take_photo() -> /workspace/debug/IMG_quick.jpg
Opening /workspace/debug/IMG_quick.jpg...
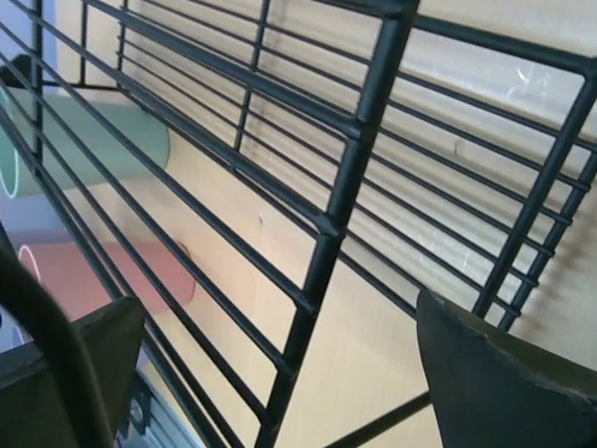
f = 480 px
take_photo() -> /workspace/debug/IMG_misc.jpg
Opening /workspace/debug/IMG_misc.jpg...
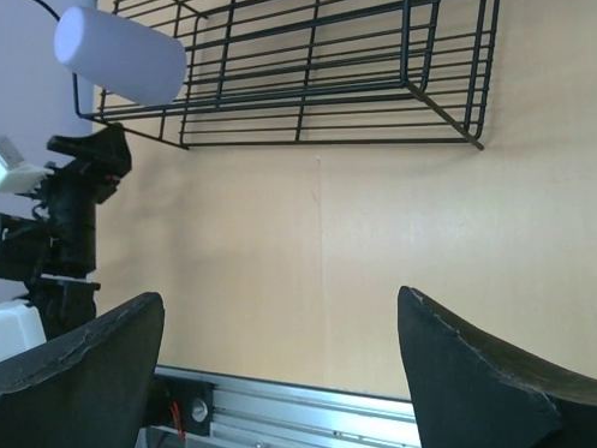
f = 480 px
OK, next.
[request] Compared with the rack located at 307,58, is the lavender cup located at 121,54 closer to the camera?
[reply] Yes
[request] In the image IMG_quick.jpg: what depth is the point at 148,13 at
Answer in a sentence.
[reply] It's roughly 441 mm from the lens.
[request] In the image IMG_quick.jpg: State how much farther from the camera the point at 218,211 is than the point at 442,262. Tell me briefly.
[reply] Around 158 mm deeper.
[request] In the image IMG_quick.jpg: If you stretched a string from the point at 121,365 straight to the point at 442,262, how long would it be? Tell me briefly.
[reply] Looks like 156 mm.
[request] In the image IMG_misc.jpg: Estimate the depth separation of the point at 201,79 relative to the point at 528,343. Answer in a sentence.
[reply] Depth difference is 279 mm.
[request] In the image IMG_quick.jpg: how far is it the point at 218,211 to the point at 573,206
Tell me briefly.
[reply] About 267 mm, straight-line.
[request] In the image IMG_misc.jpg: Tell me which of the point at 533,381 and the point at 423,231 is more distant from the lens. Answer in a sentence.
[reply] It's the point at 423,231.
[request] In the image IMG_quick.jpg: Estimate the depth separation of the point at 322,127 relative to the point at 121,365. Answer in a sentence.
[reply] My estimate is 151 mm.
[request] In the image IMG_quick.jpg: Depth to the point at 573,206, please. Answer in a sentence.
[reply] That's 180 mm.
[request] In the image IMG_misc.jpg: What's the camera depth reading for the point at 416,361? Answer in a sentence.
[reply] That's 126 mm.
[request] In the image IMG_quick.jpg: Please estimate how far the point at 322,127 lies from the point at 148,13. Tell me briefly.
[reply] Roughly 262 mm.
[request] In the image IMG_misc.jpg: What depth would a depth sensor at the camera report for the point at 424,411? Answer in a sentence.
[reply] The point at 424,411 sits about 119 mm away.
